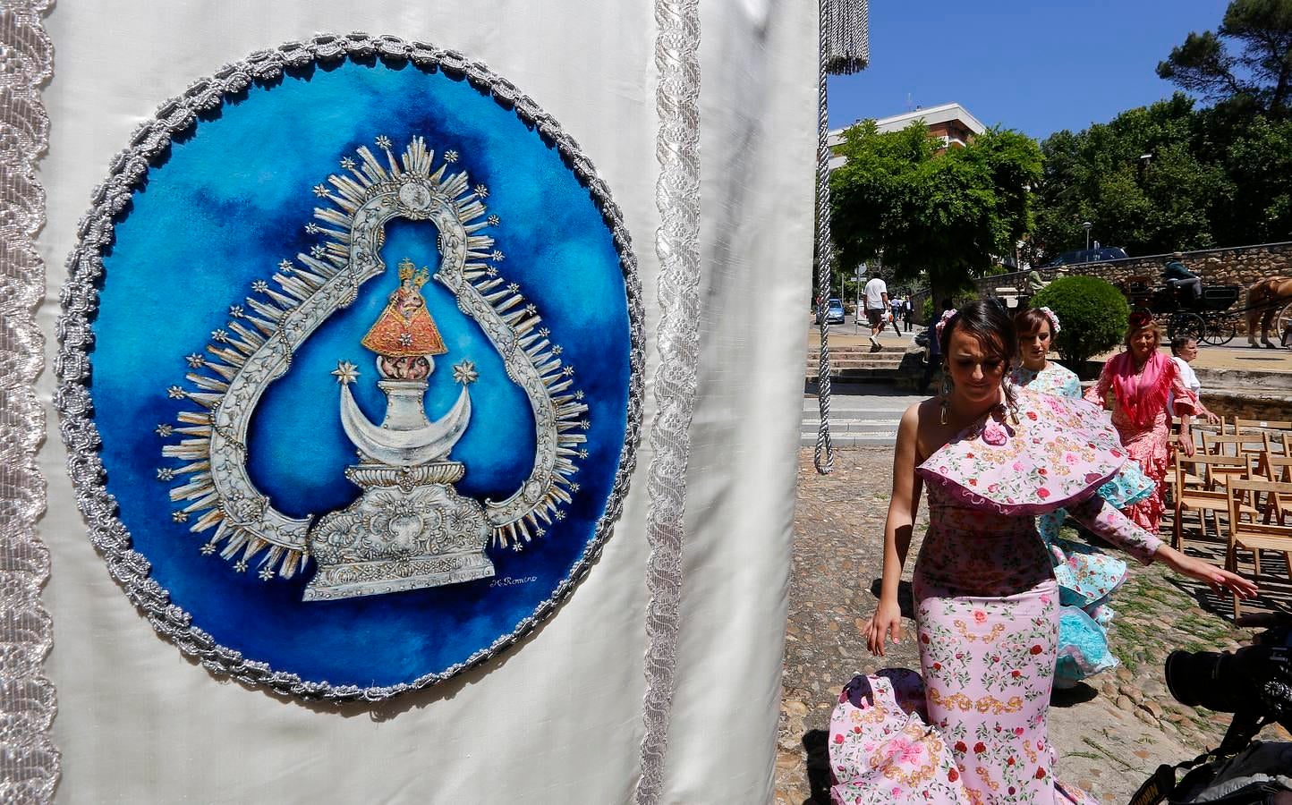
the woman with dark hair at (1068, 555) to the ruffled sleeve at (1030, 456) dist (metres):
1.53
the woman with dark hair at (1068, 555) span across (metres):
0.49
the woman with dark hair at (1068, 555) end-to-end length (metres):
1.51
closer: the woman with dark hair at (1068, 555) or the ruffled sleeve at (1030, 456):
ruffled sleeve
